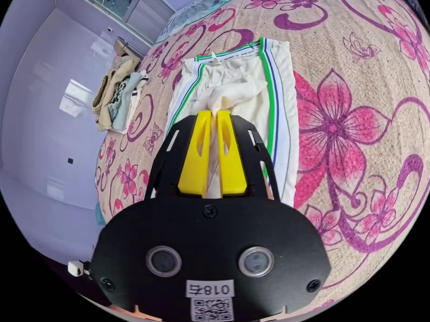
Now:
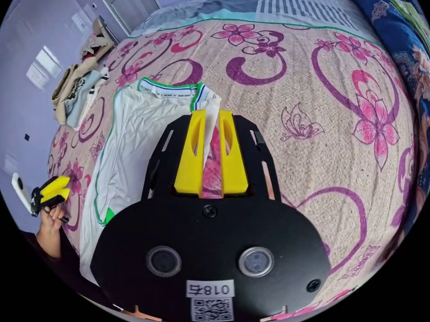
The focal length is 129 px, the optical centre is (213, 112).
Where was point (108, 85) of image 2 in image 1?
[150, 83]
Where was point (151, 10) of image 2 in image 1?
[167, 17]
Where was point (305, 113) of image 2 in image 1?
[361, 39]
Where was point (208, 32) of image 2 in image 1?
[239, 7]
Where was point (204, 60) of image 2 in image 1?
[249, 25]
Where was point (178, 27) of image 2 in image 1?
[204, 16]
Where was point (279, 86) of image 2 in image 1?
[329, 24]
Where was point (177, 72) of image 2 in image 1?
[227, 41]
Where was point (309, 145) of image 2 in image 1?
[376, 62]
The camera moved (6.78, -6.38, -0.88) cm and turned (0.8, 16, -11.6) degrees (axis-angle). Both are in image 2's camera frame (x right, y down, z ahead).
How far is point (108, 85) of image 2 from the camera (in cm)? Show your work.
Match in image 1: (150, 83)
Lens distortion: too large to triangulate
Depth by eye ≈ 39.8 cm
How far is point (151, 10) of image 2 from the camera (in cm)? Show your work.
Match in image 1: (167, 17)
Lens distortion: too large to triangulate
Depth by eye ≈ 97.0 cm
